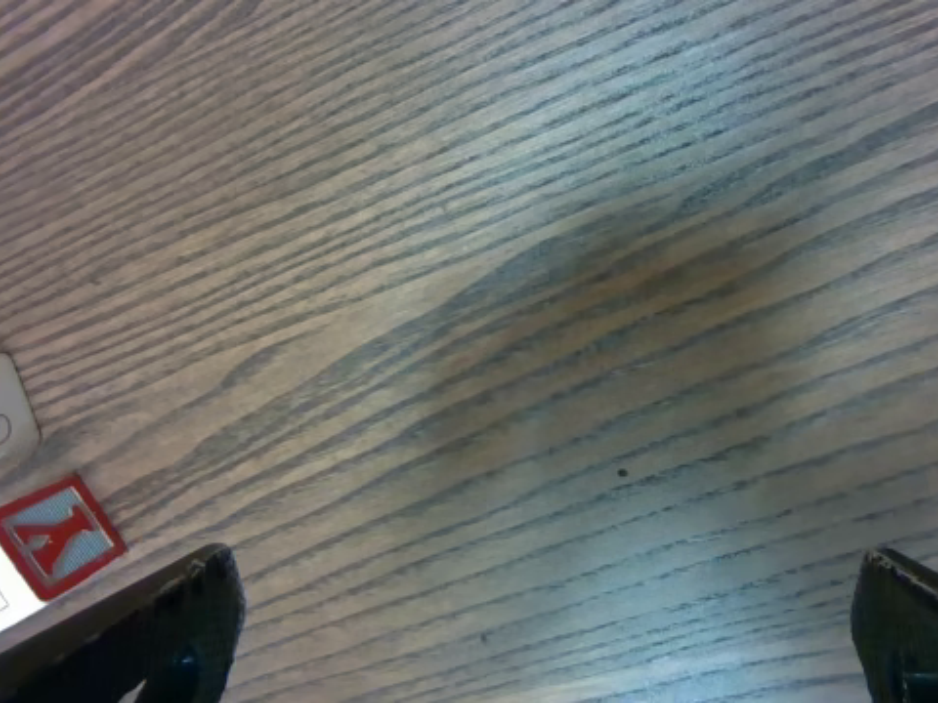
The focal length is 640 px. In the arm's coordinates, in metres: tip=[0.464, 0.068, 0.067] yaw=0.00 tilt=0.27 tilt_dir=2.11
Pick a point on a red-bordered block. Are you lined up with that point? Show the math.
Red-bordered block: at (51, 528)
Where the gripper would land: (583, 427)
Offset right in the image ≈ -0.152 m
Offset up in the image ≈ -0.034 m
Image right, in the arm's axes = (cos(yaw), sin(yaw)) = (cos(0.00), sin(0.00)) = (1.000, 0.000)
Image up, in the arm's axes = (-sin(yaw), cos(yaw)) = (0.000, 1.000)
Move = offset right × image right + offset up × image up = -0.152 × (1.000, 0.000) + (-0.034) × (0.000, 1.000) = (-0.152, -0.034) m
Target = tip + move = (0.464, 0.068) + (-0.152, -0.034) = (0.312, 0.034) m
Length of the move = √((-0.152)² + (-0.034)²) = 0.156 m
Lined up (within 0.02 m)? 0.156 ≥ 0.02, so no
